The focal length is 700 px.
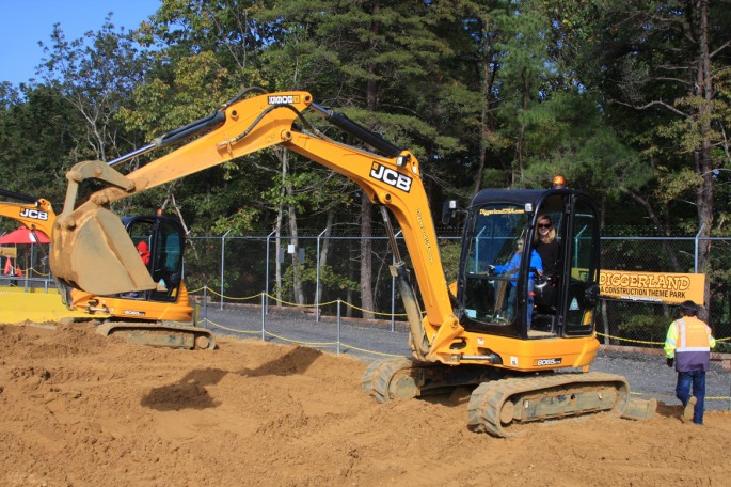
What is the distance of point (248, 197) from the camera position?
26.8 meters

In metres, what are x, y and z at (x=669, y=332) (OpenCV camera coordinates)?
(3.79, 1.11, 8.69)

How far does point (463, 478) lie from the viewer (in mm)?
6070

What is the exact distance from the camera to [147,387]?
29.9 ft

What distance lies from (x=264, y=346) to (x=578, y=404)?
7.18m

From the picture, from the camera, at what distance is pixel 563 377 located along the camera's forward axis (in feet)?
26.0

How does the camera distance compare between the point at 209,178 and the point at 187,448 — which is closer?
the point at 187,448

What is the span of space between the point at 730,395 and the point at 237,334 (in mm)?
11217

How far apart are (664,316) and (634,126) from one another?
585 centimetres

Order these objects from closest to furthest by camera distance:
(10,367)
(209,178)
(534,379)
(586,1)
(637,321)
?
1. (534,379)
2. (10,367)
3. (637,321)
4. (586,1)
5. (209,178)

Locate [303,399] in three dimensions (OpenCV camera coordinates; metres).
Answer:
(-0.81, 2.04, 9.08)

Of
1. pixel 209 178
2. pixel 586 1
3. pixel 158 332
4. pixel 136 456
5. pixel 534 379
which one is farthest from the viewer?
pixel 209 178

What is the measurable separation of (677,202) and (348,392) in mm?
14535

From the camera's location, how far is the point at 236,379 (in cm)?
985

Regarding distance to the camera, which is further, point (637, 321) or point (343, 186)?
point (343, 186)

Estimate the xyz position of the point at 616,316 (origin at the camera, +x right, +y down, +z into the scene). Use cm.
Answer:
(654, 191, 1819)

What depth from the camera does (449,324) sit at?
25.8 feet

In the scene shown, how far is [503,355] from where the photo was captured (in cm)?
779

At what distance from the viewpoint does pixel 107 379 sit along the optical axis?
988 cm

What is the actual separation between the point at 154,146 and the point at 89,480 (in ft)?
9.74

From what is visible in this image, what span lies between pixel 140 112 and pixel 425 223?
21.7 m

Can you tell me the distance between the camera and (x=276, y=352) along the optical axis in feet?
40.6

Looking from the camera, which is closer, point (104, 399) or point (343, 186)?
point (104, 399)
